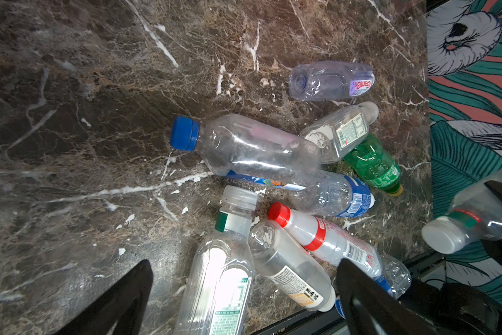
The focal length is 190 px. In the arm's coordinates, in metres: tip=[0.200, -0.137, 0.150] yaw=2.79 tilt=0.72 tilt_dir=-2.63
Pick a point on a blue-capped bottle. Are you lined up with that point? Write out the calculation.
Blue-capped bottle: at (256, 151)
Where the gripper would land, going straight down: (180, 216)
Error right in the image ~ 0.061 m
Error up in the image ~ 0.066 m
Image right, in the arm's axes = (cos(yaw), sin(yaw)) = (cos(2.79), sin(2.79)) = (-0.939, 0.344)
Image up, in the arm's axes = (-sin(yaw), cos(yaw)) = (-0.344, -0.939)
Move = error right * image right + error up * image up = 0.061 * (-0.939, 0.344) + 0.066 * (-0.344, -0.939) = (-0.080, -0.041) m
Target = tip + move = (0.200, -0.137) + (-0.080, -0.041) = (0.120, -0.178) m
Length of the move = sqrt((-0.080)**2 + (-0.041)**2) = 0.090 m
Lined up (within 0.02 m)? 0.090 >= 0.02, so no
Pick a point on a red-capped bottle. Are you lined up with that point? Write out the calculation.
Red-capped bottle: at (328, 241)
Where the gripper would land, going straight down: (180, 216)
Error right in the image ~ 0.191 m
Error up in the image ~ -0.045 m
Image right, in the arm's axes = (cos(yaw), sin(yaw)) = (cos(2.79), sin(2.79)) = (-0.939, 0.344)
Image up, in the arm's axes = (-sin(yaw), cos(yaw)) = (-0.344, -0.939)
Move = error right * image right + error up * image up = 0.191 * (-0.939, 0.344) + (-0.045) * (-0.344, -0.939) = (-0.164, 0.108) m
Target = tip + move = (0.200, -0.137) + (-0.164, 0.108) = (0.036, -0.029) m
Length of the move = sqrt((-0.164)**2 + 0.108**2) = 0.196 m
Lined up (within 0.02 m)? 0.196 >= 0.02, so no
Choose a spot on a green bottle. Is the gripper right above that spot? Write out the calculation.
Green bottle: at (371, 165)
Where the gripper would land, going straight down: (180, 216)
Error right in the image ~ 0.310 m
Error up in the image ~ 0.056 m
Image right, in the arm's axes = (cos(yaw), sin(yaw)) = (cos(2.79), sin(2.79)) = (-0.939, 0.344)
Image up, in the arm's axes = (-sin(yaw), cos(yaw)) = (-0.344, -0.939)
Move = error right * image right + error up * image up = 0.310 * (-0.939, 0.344) + 0.056 * (-0.344, -0.939) = (-0.310, 0.054) m
Target = tip + move = (0.200, -0.137) + (-0.310, 0.054) = (-0.110, -0.083) m
Length of the move = sqrt((-0.310)**2 + 0.054**2) = 0.315 m
Lined up (within 0.02 m)? 0.315 >= 0.02, so no
